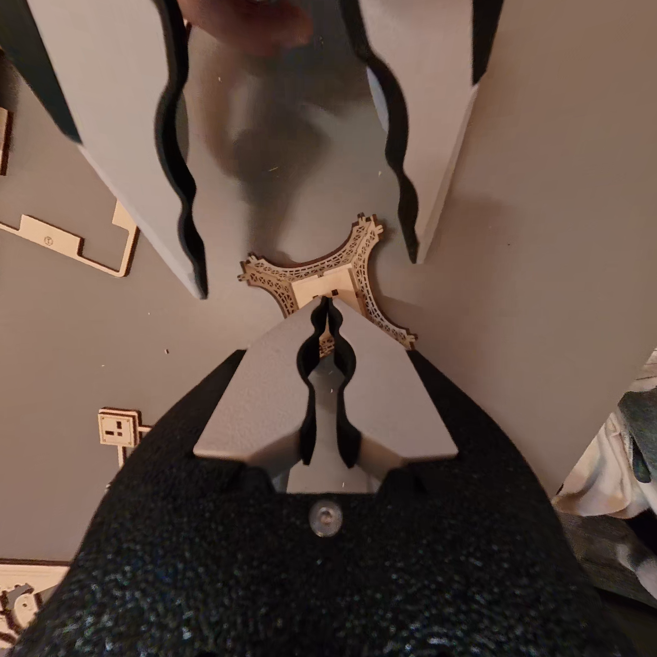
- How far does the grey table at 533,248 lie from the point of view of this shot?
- The distance from the camera to the grey table at 533,248 is 15.5 centimetres.
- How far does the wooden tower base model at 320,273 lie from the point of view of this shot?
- The distance from the camera to the wooden tower base model at 320,273 is 15.1 centimetres.
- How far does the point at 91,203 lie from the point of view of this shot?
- The distance from the camera to the point at 91,203 is 15.6 centimetres.
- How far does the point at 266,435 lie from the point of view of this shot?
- The distance from the camera to the point at 266,435 is 6.8 centimetres.
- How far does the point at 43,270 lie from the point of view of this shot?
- The distance from the camera to the point at 43,270 is 16.6 centimetres.
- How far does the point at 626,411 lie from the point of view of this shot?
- The distance from the camera to the point at 626,411 is 19.4 centimetres.
